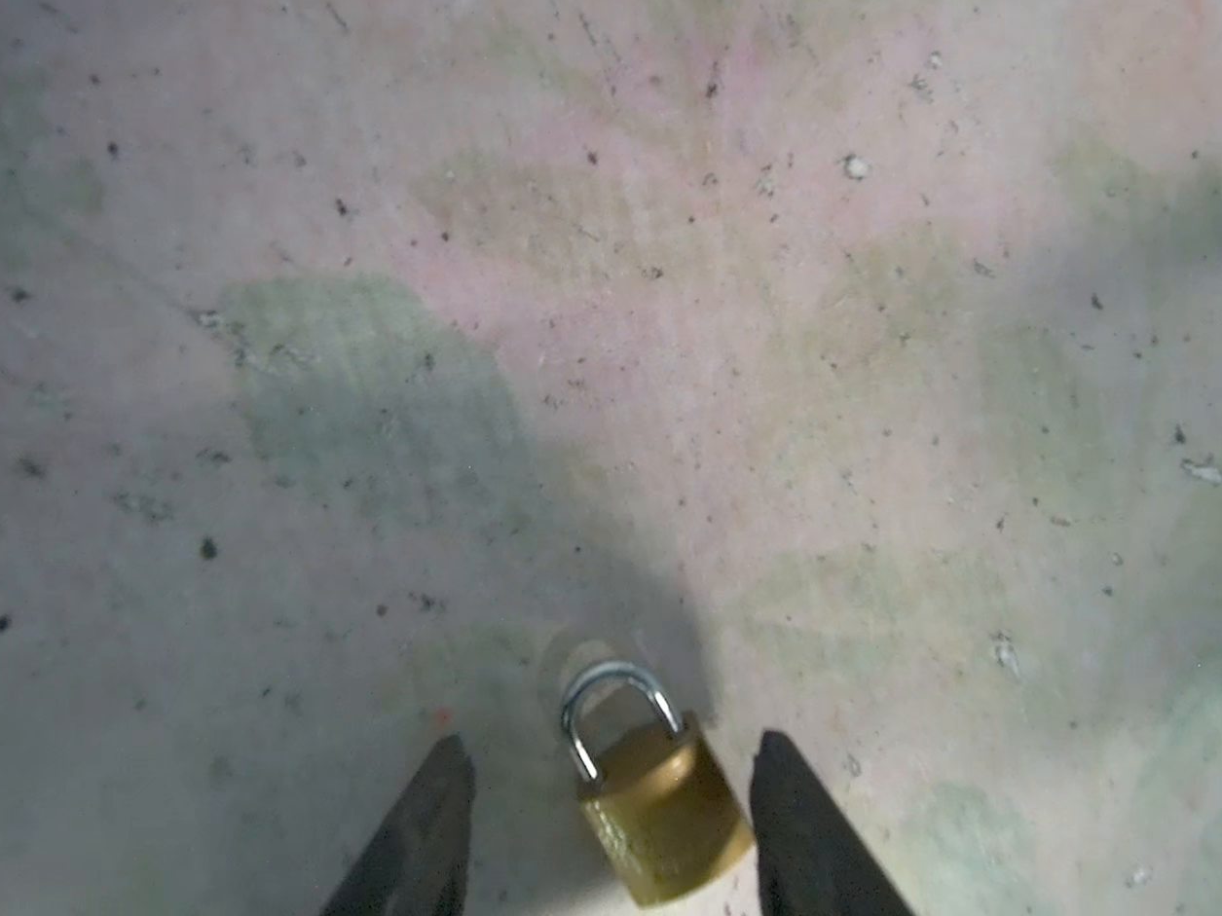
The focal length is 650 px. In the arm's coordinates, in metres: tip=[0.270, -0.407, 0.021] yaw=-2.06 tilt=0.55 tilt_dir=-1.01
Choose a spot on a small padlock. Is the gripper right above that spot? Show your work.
Small padlock: pixel (657, 820)
Spot straight below the gripper: (584, 737)
Gap right in the picture ≈ 0.009 m
Gap up in the picture ≈ -0.008 m
Picture right, in the arm's axes = (cos(yaw), sin(yaw)) = (cos(-2.06), sin(-2.06)) = (-0.470, -0.883)
Picture up, in the arm's axes = (-sin(yaw), cos(yaw)) = (0.883, -0.470)
Move = gap right * picture right + gap up * picture up = 0.009 * (-0.470, -0.883) + (-0.008) * (0.883, -0.470) = (-0.011, -0.004) m
Target = tip + move = (0.270, -0.407) + (-0.011, -0.004) = (0.259, -0.411) m
Length of the move = sqrt((-0.011)^2 + (-0.004)^2) = 0.012 m
Lined up (within 0.02 m)? 0.012 < 0.02, so yes
